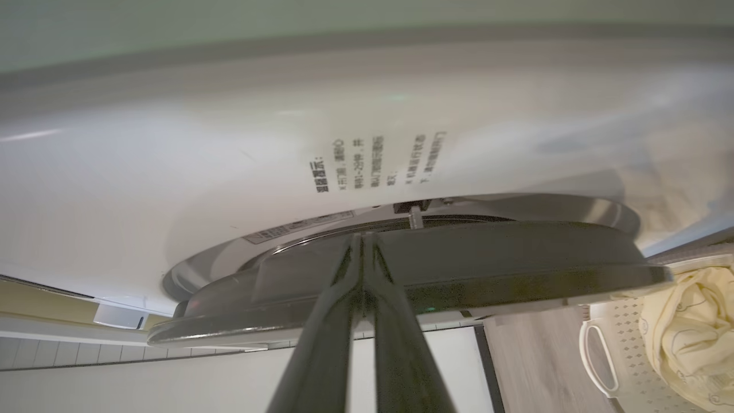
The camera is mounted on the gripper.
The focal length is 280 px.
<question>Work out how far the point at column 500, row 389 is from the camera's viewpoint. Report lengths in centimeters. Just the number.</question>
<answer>100.9</answer>
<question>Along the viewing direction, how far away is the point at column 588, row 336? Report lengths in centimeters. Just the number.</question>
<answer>41.9</answer>
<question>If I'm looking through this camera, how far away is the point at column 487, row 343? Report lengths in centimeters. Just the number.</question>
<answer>111.9</answer>
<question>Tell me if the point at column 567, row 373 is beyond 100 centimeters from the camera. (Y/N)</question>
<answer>N</answer>
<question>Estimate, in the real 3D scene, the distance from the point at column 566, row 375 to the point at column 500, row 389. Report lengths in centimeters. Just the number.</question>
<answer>43.7</answer>
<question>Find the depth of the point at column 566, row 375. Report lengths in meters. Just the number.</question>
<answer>0.659</answer>
